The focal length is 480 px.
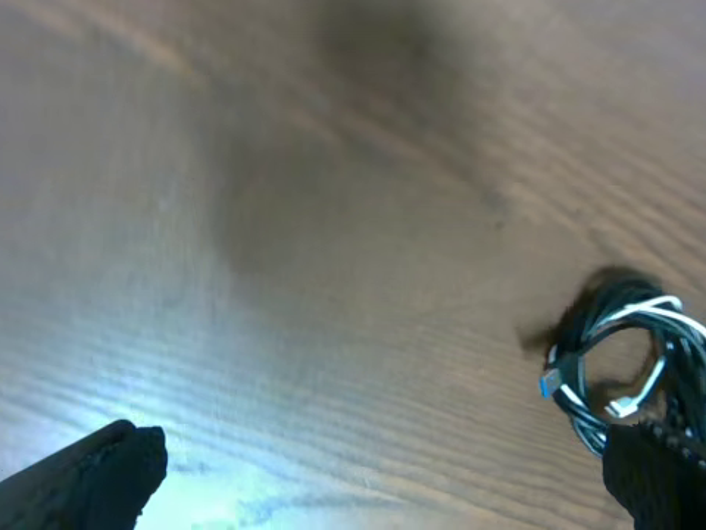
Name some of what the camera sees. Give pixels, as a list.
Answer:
- cables (639,365)

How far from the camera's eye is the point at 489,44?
0.921ft

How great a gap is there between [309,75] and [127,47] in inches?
3.50

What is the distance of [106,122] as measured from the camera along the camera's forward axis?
237 millimetres

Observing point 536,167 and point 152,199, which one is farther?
point 536,167

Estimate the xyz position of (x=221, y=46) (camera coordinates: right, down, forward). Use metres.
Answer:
(-0.067, -0.112, 0.248)

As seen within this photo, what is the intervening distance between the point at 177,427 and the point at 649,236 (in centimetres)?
31.2

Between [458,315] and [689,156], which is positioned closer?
[458,315]

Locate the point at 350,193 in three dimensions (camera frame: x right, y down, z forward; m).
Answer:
(-0.001, -0.039, 0.263)

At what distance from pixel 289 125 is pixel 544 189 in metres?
0.16

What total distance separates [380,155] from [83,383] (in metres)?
0.19

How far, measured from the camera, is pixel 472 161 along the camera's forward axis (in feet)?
0.92

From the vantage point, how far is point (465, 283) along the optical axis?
10.98 inches

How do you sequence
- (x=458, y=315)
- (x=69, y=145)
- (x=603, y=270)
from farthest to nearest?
(x=603, y=270), (x=458, y=315), (x=69, y=145)

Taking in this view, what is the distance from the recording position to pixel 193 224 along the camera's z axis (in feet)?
0.81

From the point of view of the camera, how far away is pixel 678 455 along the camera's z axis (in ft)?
0.23

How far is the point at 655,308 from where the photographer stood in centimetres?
28.2

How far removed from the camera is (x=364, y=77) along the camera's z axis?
26.4 cm
